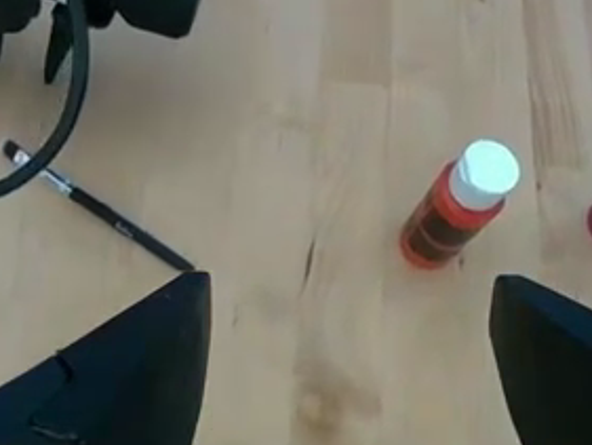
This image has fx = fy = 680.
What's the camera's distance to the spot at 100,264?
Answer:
37.2 cm
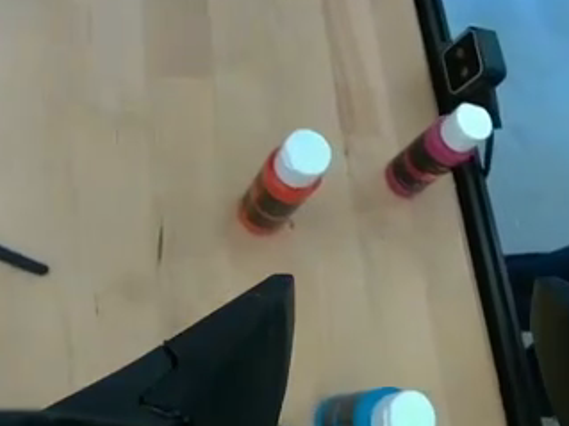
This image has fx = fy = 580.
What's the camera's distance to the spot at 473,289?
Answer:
43.3 cm
